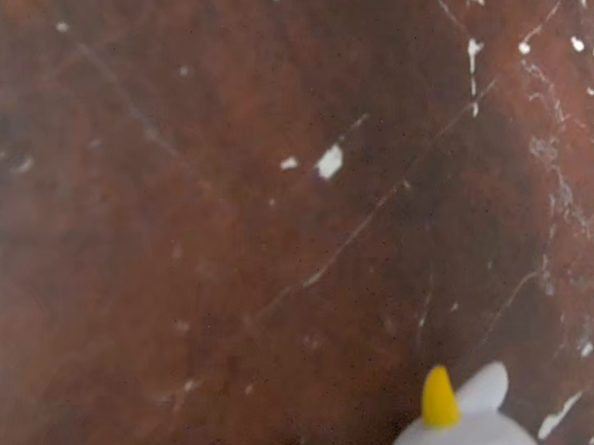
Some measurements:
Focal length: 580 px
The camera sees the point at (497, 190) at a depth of 4.4 inches.
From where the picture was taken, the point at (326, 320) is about 4.2 inches away.
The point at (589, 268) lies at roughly 4.8 inches from the camera.
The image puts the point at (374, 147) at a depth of 4.1 inches.
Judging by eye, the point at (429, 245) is 4.3 inches from the camera.
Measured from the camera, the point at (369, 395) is 4.3 inches away.
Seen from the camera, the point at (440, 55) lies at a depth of 4.1 inches.
